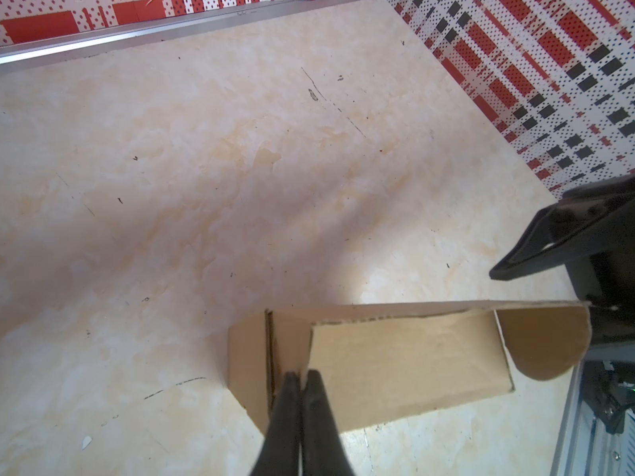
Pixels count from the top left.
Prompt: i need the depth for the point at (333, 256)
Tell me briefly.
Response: Close to 327 mm.

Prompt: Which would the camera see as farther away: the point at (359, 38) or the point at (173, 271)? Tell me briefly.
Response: The point at (359, 38) is farther.

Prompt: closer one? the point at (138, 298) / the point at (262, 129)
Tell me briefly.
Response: It's the point at (138, 298).

